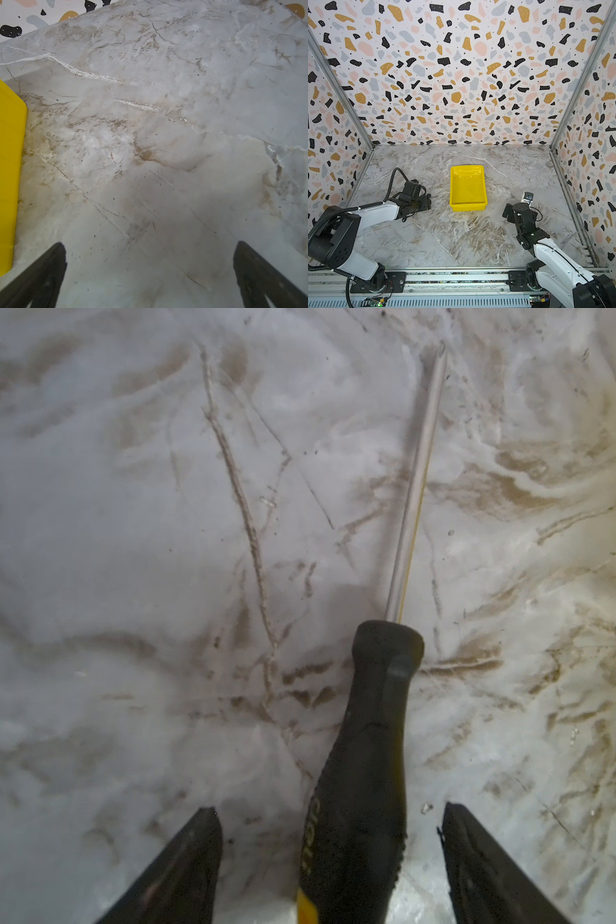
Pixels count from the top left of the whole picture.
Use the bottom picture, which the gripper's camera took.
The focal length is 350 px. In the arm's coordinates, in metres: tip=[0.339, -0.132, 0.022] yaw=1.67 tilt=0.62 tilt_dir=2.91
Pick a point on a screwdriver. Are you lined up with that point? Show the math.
Screwdriver: pixel (372, 734)
Where the gripper would land if lowered vertically: (331, 828)
Offset right in the image ~ 0.009 m
Offset up in the image ~ 0.023 m
Image right, in the arm's axes = (cos(yaw), sin(yaw)) = (cos(1.67), sin(1.67)) = (-0.099, 0.995)
Image up, in the arm's axes = (-sin(yaw), cos(yaw)) = (-0.995, -0.099)
Move = offset right * image right + offset up * image up = 0.009 * (-0.099, 0.995) + 0.023 * (-0.995, -0.099) = (-0.024, 0.007) m
New position = tip + move = (0.339, -0.132) + (-0.024, 0.007) = (0.315, -0.125) m
Length of the move = sqrt((-0.024)**2 + 0.007**2) = 0.025 m
Lined up (within 0.02 m)? 0.025 >= 0.02, so no
